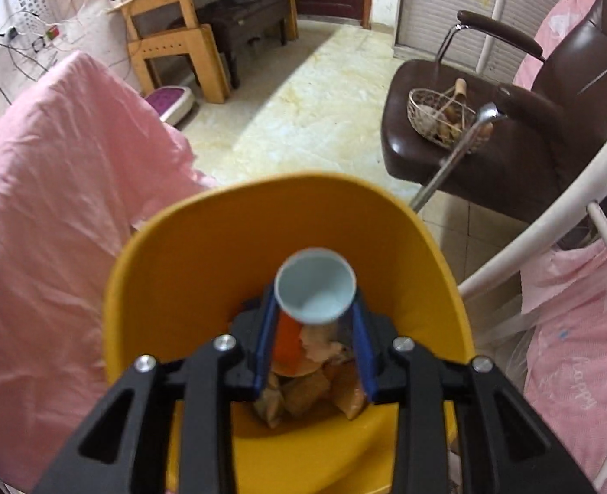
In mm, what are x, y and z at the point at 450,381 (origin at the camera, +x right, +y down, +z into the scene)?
(44, 42, 65)

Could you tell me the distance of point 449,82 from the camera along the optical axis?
57.2 centimetres

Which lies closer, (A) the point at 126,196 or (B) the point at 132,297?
(B) the point at 132,297

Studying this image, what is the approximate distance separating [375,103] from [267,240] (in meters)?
1.266

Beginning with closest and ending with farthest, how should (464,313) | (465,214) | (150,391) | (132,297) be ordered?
(150,391), (464,313), (132,297), (465,214)

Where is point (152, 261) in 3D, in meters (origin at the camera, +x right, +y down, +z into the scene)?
(-0.112, 0.012, 0.175)

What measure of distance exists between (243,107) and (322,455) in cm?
140.0

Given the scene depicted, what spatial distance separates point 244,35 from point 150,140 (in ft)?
4.041

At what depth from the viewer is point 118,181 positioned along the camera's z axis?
0.264 metres

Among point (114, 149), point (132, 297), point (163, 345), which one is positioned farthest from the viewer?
point (114, 149)

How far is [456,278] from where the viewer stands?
0.780 meters

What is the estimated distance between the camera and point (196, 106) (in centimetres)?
125.2

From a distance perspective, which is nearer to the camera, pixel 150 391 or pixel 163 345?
pixel 150 391

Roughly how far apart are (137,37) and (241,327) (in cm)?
174.0

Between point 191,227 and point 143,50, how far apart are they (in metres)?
1.589

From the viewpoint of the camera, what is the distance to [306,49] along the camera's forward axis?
1510 mm

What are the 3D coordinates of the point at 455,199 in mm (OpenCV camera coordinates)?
(592, -180, 912)

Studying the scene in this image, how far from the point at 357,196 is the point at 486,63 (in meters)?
1.922

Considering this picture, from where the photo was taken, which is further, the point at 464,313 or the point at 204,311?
the point at 204,311

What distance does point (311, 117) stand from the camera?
1147 mm

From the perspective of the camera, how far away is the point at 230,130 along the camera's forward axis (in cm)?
113.5

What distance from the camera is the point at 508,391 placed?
50 mm

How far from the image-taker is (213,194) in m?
0.173
